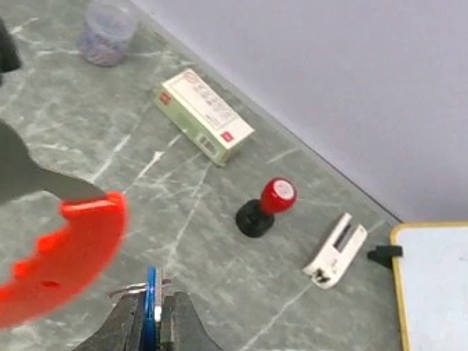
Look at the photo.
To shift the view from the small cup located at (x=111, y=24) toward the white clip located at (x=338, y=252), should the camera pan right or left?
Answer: Right.
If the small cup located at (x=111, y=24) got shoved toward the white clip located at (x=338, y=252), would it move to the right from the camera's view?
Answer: Yes.
